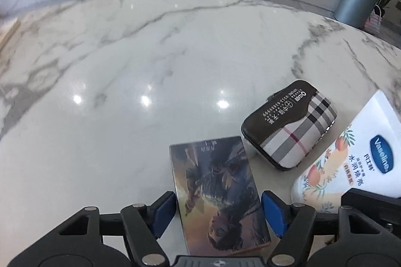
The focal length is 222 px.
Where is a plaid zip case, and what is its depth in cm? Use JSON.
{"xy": [290, 133], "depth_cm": 18.4}
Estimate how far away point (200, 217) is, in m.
0.133
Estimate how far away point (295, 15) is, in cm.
34.6
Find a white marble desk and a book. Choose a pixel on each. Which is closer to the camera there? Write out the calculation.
White marble desk: pixel (129, 70), depth: about 22.5 cm
Book: pixel (218, 193), depth: about 14.1 cm
Compare the depths: 14.1 < 22.5
Answer: book
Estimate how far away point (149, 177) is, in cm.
17.2
